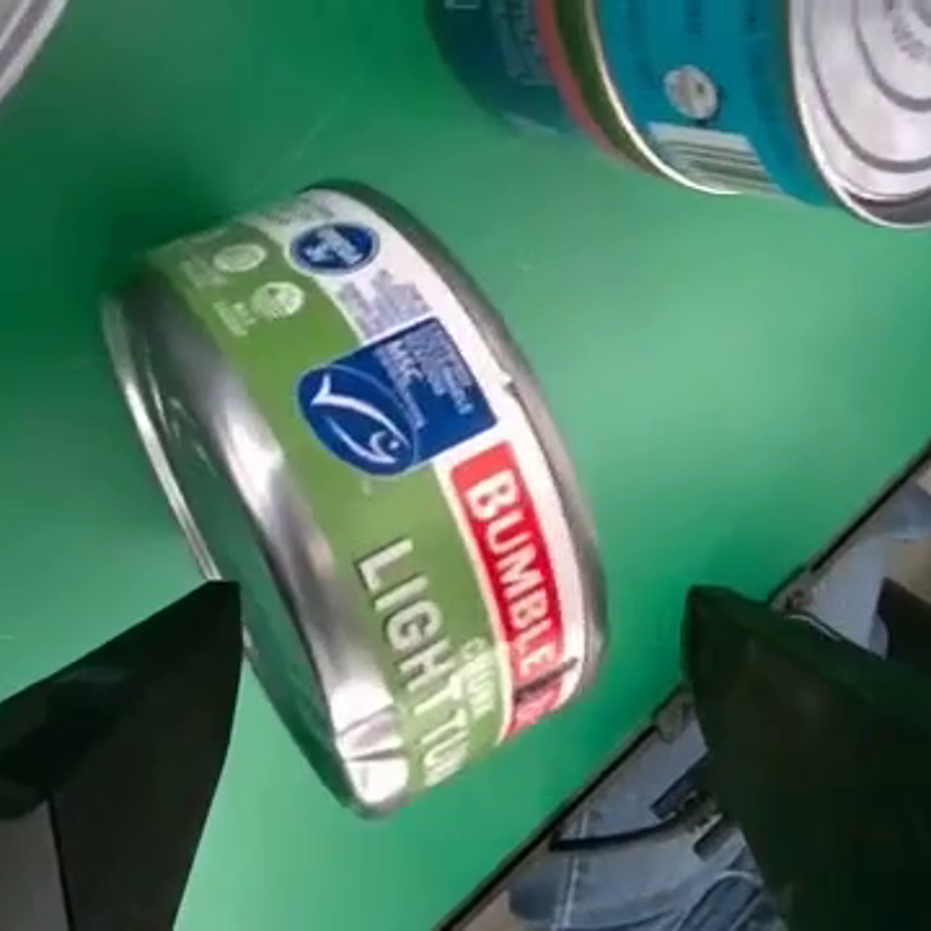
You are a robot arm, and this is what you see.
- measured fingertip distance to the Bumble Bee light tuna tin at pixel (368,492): 3.1 centimetres
